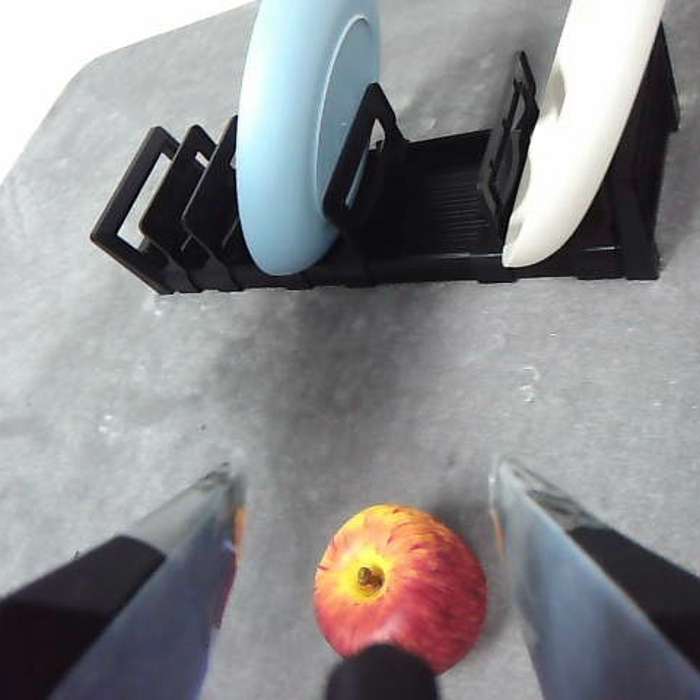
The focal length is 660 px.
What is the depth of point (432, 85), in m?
0.53
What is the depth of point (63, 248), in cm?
68.2
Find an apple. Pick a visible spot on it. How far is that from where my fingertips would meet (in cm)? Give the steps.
Where the fingertips would meet: pixel (371, 475), depth ≈ 13.4 cm
Apple: pixel (403, 584), depth ≈ 26.3 cm
Forward = object depth - fingertip depth = 26.3 - 13.4 = 12.9 cm
Right of the fingertips ≈ 1.3 cm
Down from the fingertips ≈ 6.8 cm
Straight-line distance = sqrt(forward^2 + right^2 + down^2) = sqrt(12.9^2 + 1.3^2 + 6.8^2) = 14.6 cm
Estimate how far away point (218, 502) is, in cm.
10.8
